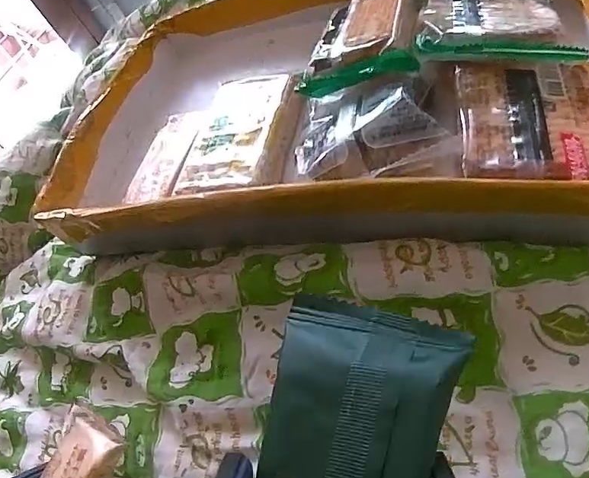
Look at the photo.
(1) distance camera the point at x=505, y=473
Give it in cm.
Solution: about 12 cm
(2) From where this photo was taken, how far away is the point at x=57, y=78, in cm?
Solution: about 266 cm
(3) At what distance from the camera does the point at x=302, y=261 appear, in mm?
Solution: about 178 mm
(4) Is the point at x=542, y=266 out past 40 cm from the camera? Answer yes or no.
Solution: no
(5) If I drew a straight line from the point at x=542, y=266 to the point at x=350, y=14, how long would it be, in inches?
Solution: about 7 in
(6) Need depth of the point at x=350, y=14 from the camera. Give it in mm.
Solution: about 243 mm
